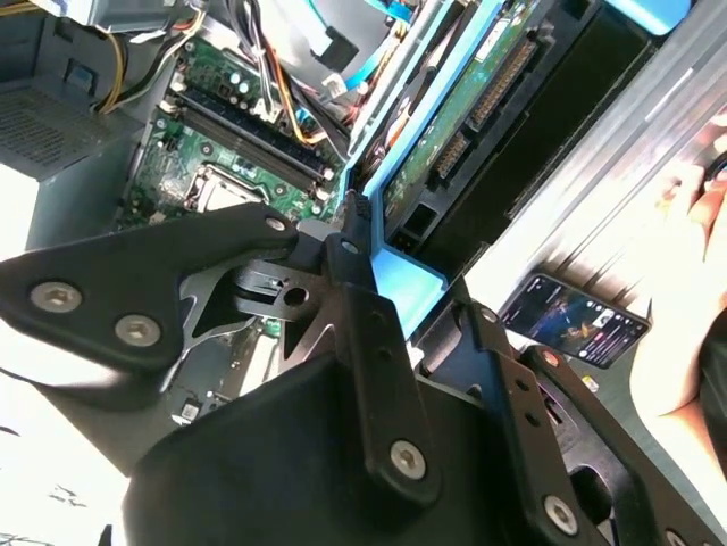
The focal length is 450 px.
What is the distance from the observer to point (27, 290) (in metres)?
0.064

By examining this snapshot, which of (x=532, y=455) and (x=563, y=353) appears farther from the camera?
(x=563, y=353)

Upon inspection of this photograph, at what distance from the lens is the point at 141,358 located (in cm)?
6.4

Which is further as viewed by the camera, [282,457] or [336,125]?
[336,125]

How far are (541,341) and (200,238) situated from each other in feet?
1.608

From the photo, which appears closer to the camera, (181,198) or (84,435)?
(84,435)

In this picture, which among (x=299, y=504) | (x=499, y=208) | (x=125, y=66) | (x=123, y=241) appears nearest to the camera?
(x=299, y=504)

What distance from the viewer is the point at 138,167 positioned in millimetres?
420

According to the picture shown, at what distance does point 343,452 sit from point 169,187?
416 millimetres

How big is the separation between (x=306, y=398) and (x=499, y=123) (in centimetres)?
8.0

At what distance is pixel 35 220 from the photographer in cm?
29.7

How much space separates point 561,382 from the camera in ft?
0.358

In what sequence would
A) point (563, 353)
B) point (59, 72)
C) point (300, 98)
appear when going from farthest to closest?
point (563, 353) > point (59, 72) > point (300, 98)

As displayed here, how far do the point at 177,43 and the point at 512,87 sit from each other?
337 millimetres

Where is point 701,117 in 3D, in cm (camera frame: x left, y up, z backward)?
(-30.2, 13.5, -39.5)

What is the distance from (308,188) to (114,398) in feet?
1.187

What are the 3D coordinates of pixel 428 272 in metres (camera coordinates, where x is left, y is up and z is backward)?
(-0.018, -0.001, -0.124)

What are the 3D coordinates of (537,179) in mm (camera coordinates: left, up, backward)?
(-45, 24, -116)

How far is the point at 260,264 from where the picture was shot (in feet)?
0.340

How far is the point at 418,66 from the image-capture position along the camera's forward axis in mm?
199

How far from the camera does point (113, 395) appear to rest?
6.4 cm

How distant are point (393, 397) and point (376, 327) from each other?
1.7cm

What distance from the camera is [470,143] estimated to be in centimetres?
11.5
